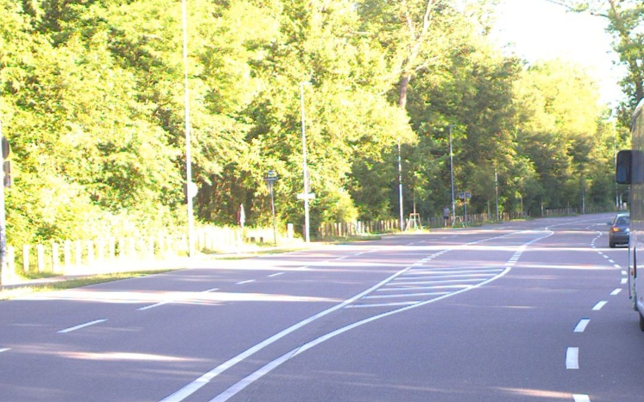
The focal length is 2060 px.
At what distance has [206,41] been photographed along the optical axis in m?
79.3

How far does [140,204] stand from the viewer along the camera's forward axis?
3119 inches

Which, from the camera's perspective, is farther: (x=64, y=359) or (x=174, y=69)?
(x=174, y=69)

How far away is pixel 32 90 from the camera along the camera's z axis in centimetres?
6233

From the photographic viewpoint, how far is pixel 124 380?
1914cm

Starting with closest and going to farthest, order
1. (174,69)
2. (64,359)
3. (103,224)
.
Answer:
(64,359), (103,224), (174,69)

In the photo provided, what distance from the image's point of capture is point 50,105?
204 feet

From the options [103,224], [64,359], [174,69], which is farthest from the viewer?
[174,69]

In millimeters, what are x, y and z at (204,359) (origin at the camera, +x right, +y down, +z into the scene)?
(-1233, 1655, 21690)

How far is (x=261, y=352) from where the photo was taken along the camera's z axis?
22.6 meters

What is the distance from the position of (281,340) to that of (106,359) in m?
3.74

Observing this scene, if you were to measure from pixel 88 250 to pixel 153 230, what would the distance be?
10753mm

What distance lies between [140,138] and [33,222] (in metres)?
22.3

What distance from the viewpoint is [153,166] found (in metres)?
77.8

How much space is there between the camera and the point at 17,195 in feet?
182

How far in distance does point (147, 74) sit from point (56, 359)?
56428 mm

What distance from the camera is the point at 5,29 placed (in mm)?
62020

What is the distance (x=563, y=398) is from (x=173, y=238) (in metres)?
59.1

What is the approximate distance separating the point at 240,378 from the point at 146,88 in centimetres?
5882

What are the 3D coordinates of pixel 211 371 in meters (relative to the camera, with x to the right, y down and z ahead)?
(-1.07, 1.64, 20.02)

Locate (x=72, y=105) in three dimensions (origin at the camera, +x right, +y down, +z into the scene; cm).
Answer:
(-824, -316, 6869)

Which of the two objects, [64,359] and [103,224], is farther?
[103,224]
